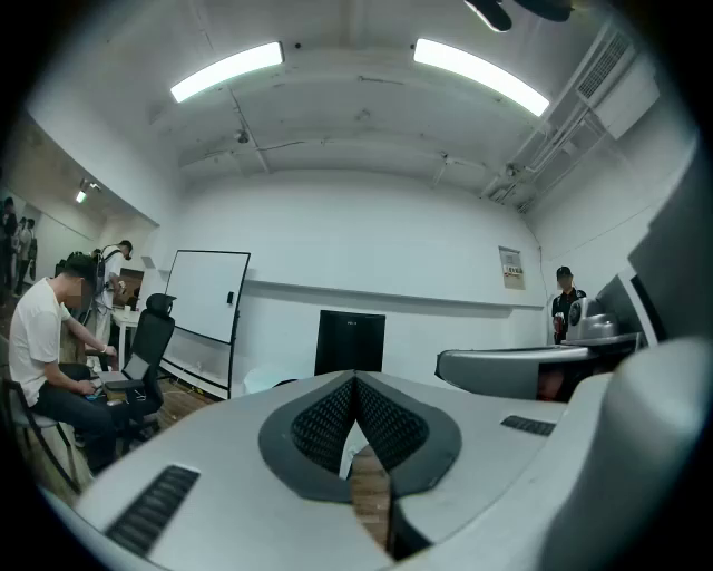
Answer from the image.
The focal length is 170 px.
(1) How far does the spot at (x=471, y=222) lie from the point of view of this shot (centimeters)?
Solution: 185.9 cm from the camera.
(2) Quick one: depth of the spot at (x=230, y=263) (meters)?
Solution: Its depth is about 1.463 m.
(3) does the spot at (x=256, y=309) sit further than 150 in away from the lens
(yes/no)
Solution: No
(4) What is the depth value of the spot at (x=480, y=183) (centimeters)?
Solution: It's about 181.3 cm away.
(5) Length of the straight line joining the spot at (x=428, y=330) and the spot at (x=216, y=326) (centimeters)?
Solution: My estimate is 211.7 cm.
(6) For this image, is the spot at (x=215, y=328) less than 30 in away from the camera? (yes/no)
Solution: No
